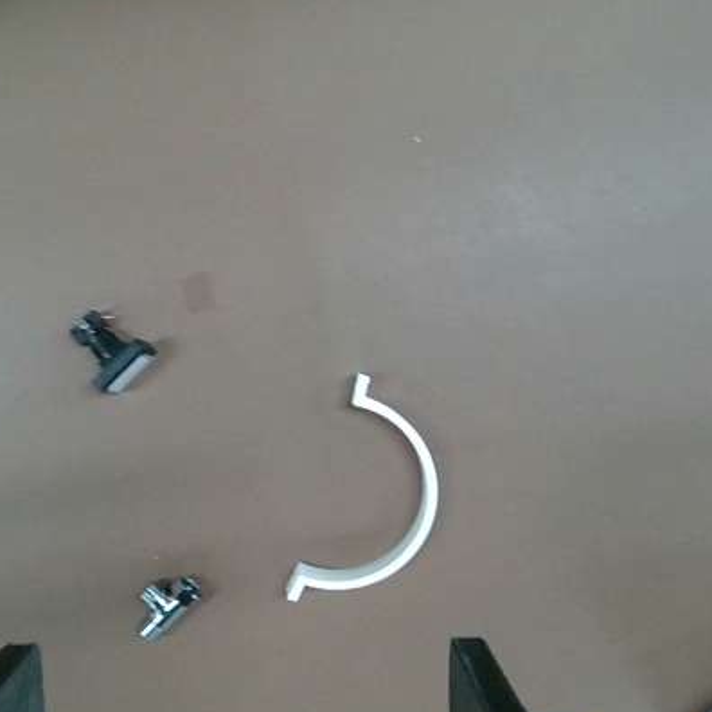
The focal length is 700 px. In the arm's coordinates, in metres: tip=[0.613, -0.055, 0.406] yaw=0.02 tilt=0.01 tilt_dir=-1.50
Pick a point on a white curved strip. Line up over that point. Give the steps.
White curved strip: pixel (306, 576)
Going straight down, the gripper lands at: (281, 419)
Offset right in the picture ≈ 0.018 m
Offset up in the picture ≈ -0.129 m
Picture right, in the arm's axes = (cos(yaw), sin(yaw)) = (cos(0.02), sin(0.02)) = (1.000, 0.020)
Picture up, in the arm's axes = (-sin(yaw), cos(yaw)) = (-0.020, 1.000)
Move = offset right × picture right + offset up × picture up = 0.018 × (1.000, 0.020) + (-0.129) × (-0.020, 1.000) = (0.021, -0.129) m
New position = tip + move = (0.613, -0.055) + (0.021, -0.129) = (0.634, -0.184) m
Length of the move = √(0.021² + (-0.129)²) = 0.131 m
Lined up before moving (within 0.02 m)? 0.131 ≥ 0.02, so no
